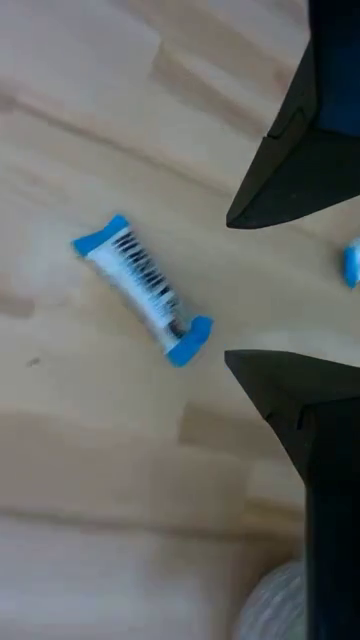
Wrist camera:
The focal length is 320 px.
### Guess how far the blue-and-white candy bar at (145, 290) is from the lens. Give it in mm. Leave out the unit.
175

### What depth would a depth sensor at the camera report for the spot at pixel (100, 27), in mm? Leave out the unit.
211

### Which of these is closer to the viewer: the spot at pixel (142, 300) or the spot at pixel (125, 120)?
spot at pixel (142, 300)

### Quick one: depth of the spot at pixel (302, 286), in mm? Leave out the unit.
237

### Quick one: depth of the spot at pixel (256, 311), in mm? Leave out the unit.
220

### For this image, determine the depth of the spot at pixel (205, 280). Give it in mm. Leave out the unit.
210

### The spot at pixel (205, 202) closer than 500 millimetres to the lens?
Yes.

